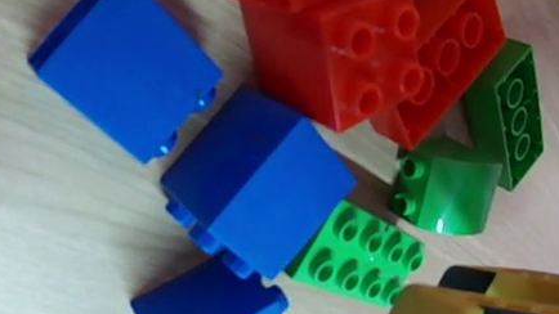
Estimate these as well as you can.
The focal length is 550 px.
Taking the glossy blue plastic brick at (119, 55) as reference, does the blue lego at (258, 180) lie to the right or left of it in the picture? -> right
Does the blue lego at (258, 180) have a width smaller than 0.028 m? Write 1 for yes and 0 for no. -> 0
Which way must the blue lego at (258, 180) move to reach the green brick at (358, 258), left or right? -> right
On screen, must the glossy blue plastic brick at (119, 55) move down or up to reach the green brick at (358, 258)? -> down
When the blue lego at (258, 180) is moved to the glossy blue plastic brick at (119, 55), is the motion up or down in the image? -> up
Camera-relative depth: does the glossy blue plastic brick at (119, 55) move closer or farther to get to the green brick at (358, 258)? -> farther
